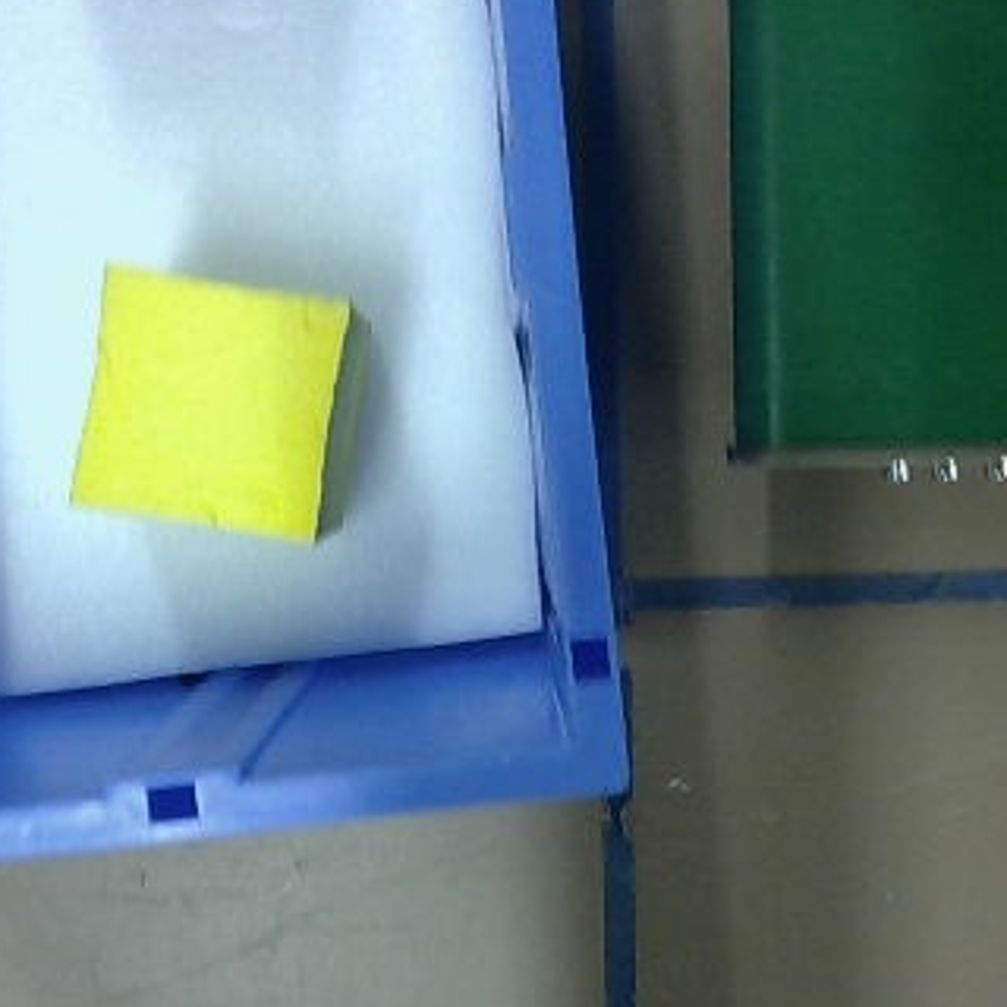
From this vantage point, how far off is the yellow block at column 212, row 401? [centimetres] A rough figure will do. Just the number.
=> 36
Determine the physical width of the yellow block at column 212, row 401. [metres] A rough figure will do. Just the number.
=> 0.06
